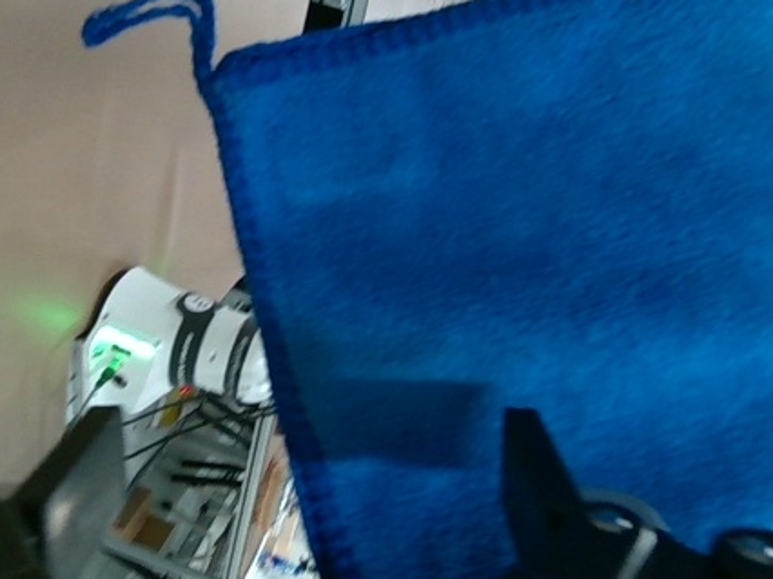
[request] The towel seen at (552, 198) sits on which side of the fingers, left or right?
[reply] Horizontally, the towel is offset from the gripper to the right.
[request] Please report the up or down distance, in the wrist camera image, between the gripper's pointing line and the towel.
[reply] On the wrist cam picture, the towel is away from where the fingers aim, vertically, by 2.4 inches up.
